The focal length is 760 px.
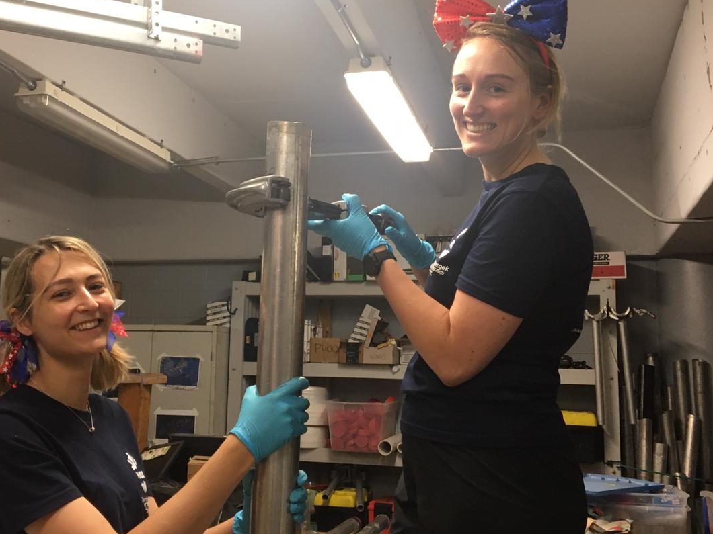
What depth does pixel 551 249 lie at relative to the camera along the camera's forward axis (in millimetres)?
1170

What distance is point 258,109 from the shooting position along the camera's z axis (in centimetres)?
493

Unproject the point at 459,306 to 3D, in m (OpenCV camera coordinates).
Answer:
(0.15, 0.06, 1.13)

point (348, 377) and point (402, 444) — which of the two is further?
point (348, 377)

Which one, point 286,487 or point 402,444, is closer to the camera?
point 286,487

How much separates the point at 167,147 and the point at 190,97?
0.45 metres

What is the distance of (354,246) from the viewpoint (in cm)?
132

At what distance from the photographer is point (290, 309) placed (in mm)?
1008

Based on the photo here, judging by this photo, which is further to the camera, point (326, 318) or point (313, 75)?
point (326, 318)

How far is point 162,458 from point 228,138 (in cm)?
211

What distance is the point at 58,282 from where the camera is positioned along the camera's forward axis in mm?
1538

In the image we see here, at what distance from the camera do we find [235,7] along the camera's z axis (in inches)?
135

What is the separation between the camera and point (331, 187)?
5.78 metres

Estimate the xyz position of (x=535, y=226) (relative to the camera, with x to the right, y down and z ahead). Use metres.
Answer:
(0.27, -0.06, 1.16)

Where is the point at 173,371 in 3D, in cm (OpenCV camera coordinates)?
(-134, 76, 554)

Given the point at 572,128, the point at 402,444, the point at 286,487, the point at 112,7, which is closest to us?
the point at 286,487

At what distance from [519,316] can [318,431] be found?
388 cm

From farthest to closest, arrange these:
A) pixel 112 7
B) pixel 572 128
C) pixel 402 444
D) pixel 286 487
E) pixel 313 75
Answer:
pixel 572 128 → pixel 313 75 → pixel 112 7 → pixel 402 444 → pixel 286 487

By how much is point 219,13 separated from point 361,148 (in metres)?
2.39

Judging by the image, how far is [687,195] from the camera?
142 inches

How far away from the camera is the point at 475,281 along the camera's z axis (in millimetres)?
1130

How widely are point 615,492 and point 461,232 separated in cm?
260

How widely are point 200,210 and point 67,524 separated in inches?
189
